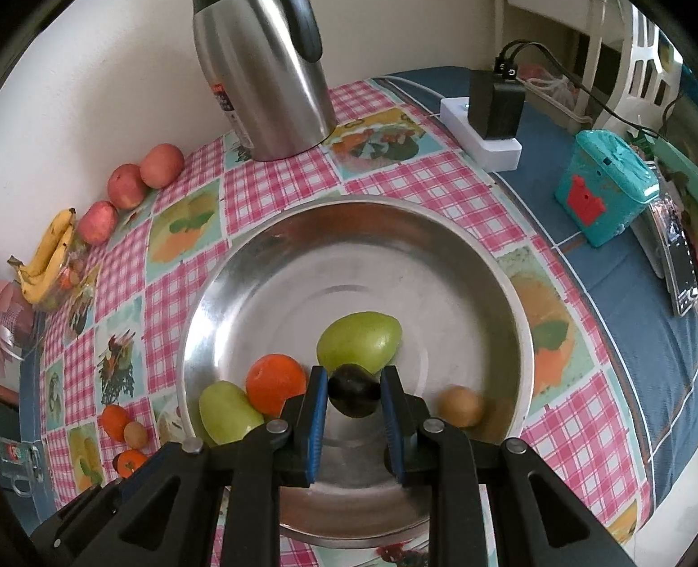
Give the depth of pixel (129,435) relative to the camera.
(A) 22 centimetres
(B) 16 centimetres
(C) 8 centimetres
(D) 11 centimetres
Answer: (B)
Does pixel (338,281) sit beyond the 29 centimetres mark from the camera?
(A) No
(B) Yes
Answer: (A)
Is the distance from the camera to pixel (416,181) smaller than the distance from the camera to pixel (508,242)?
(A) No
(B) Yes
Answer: (A)
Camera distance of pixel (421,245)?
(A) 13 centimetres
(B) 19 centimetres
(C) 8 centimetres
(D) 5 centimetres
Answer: (B)
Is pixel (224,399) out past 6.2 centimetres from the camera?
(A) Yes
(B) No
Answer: (A)
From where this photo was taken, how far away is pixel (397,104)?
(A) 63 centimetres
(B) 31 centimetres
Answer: (B)
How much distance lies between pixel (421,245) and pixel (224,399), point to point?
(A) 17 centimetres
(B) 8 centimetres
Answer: (A)
